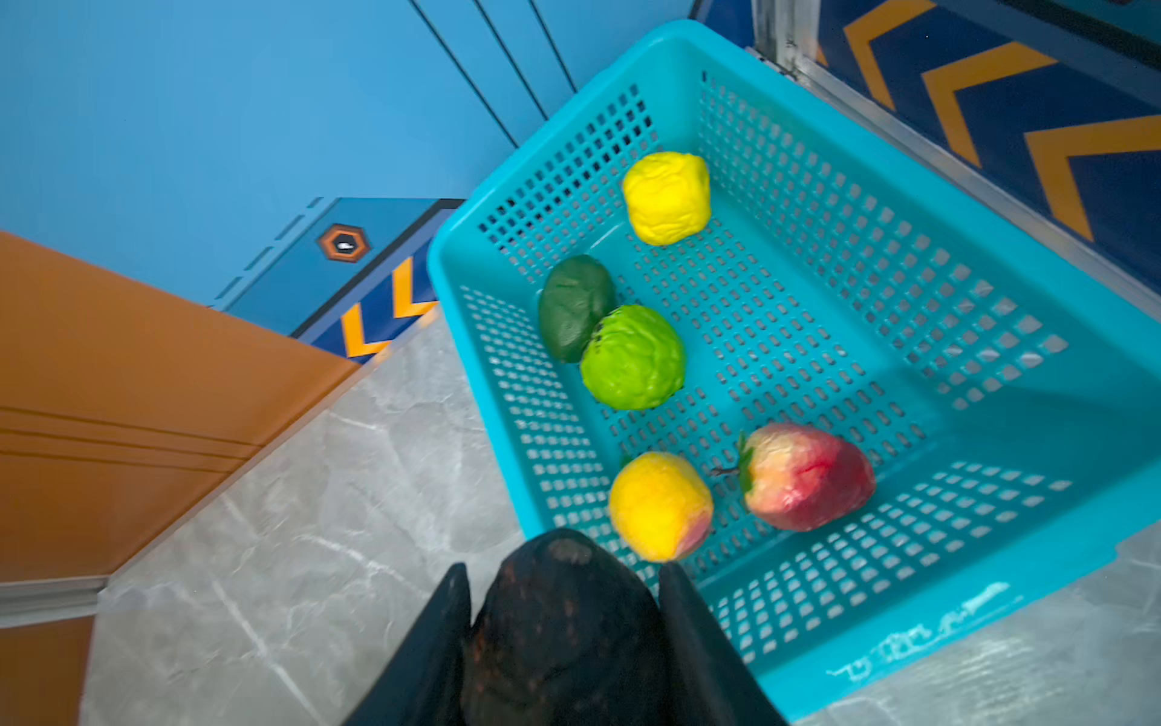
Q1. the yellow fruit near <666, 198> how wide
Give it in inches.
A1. 2.5 inches

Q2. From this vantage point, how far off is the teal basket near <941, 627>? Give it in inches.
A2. 5.7 inches

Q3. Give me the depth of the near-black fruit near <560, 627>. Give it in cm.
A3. 6.9 centimetres

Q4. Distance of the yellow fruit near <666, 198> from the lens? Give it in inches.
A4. 12.0 inches

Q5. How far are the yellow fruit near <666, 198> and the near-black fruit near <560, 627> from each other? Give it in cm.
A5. 29.1 centimetres

